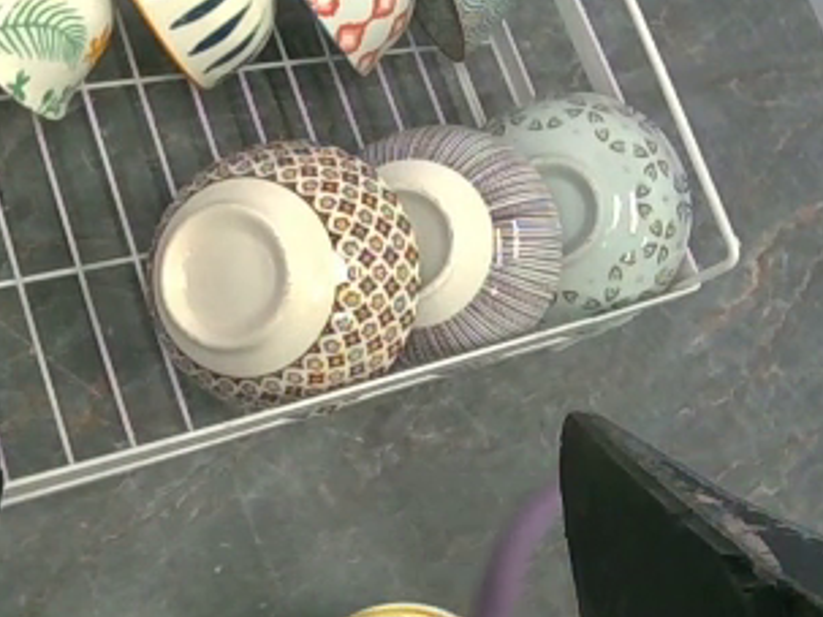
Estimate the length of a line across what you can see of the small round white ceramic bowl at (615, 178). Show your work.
Physical size ≈ 9.7 cm
Edge pixels: (569, 95), (639, 297)
Size in the image = √((639 - 569)² + (297 - 95)²) = 214 px
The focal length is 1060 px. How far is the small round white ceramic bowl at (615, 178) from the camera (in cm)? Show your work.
Depth = focal length × physical size / size in the image = 1060 × 9.7 / 214 = 48.0 cm
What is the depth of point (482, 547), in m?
0.525
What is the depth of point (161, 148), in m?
0.529
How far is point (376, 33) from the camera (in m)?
0.478
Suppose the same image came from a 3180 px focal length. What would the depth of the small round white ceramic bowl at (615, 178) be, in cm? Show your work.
Depth = focal length × physical size / size in the image = 3180 × 9.7 / 214 = 144.1 cm
